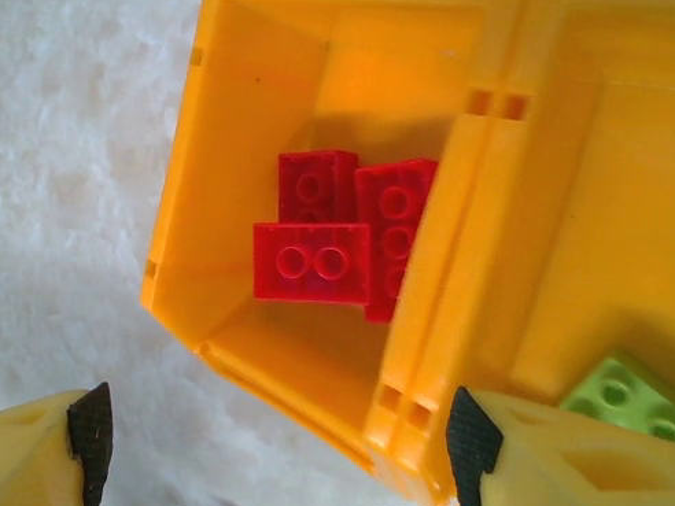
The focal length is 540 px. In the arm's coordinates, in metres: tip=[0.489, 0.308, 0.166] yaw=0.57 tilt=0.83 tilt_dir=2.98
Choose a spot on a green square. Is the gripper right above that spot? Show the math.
Green square: at (620, 392)
Going straight down, the gripper lands at: (442, 351)
Error right in the picture ≈ 0.036 m
Error up in the picture ≈ -0.017 m
Picture right, in the arm's axes = (cos(yaw), sin(yaw)) = (cos(0.57), sin(0.57)) = (0.842, 0.540)
Picture up, in the arm's axes = (-sin(yaw), cos(yaw)) = (-0.540, 0.842)
Move = error right × picture right + error up × picture up = 0.036 × (0.842, 0.540) + (-0.017) × (-0.540, 0.842) = (0.039, 0.005) m
Target = tip + move = (0.489, 0.308) + (0.039, 0.005) = (0.528, 0.313) m
Distance to move = √(0.039² + 0.005²) = 0.039 m
Lined up (within 0.02 m)? 0.039 ≥ 0.02, so no
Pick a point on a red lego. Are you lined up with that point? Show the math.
Red lego: at (303, 262)
Going straight down, the gripper lands at: (442, 351)
Error right in the picture ≈ -0.069 m
Error up in the picture ≈ 0.023 m
Picture right, in the arm's axes = (cos(yaw), sin(yaw)) = (cos(0.57), sin(0.57)) = (0.842, 0.540)
Picture up, in the arm's axes = (-sin(yaw), cos(yaw)) = (-0.540, 0.842)
Move = error right × picture right + error up × picture up = -0.069 × (0.842, 0.540) + 0.023 × (-0.540, 0.842) = (-0.071, -0.018) m
Target = tip + move = (0.489, 0.308) + (-0.071, -0.018) = (0.418, 0.290) m
Distance to move = √((-0.071)² + (-0.018)²) = 0.073 m
Lined up (within 0.02 m)? 0.073 ≥ 0.02, so no
